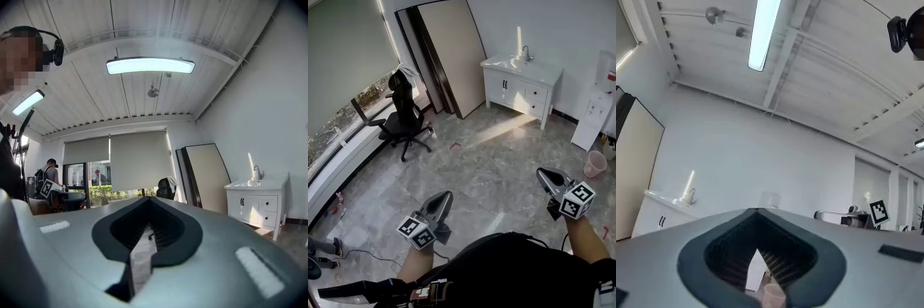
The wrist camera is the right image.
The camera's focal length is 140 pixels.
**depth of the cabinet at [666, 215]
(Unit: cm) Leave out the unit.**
141.6

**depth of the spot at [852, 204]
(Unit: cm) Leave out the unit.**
278.4

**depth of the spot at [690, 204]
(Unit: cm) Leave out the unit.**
194.5

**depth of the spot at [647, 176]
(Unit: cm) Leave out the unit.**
177.8

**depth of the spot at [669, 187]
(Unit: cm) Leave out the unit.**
192.1

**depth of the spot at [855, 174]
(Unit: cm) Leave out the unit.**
300.6

